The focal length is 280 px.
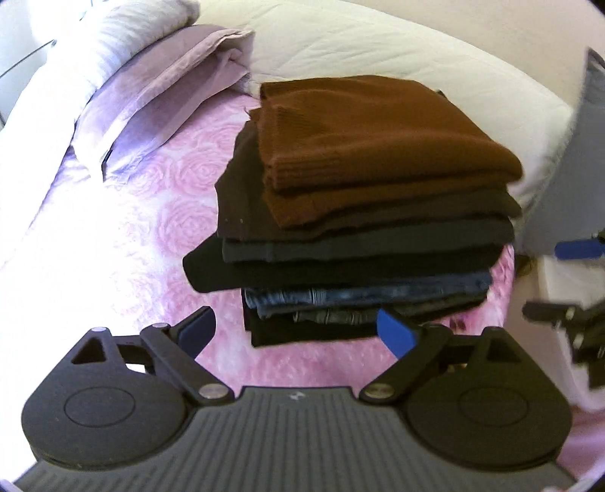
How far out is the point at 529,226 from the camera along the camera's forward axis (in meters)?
0.417

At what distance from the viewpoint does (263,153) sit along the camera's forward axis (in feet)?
0.799

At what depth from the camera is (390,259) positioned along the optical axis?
0.268 metres

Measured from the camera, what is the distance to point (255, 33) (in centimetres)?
54.5

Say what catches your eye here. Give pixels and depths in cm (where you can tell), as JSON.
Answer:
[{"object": "pink rose-patterned bedspread", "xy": [151, 197], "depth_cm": 49.3}, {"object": "brown knit", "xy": [378, 129]}]

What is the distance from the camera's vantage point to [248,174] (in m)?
0.244

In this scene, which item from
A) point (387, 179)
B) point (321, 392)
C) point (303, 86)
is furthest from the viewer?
point (303, 86)

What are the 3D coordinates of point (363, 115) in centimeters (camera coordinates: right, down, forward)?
(7.5, -14.4, 29.3)

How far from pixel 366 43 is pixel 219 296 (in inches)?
21.43

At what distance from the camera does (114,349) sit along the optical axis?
7.1 centimetres

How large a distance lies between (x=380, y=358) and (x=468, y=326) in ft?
0.503

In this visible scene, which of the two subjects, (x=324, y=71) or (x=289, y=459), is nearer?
(x=289, y=459)

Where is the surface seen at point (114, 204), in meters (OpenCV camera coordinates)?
(-0.373, -0.077, 0.483)

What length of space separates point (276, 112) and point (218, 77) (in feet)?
1.488

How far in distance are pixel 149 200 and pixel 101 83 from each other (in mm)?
292

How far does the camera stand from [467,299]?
0.342 meters

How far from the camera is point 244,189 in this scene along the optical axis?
0.237 meters
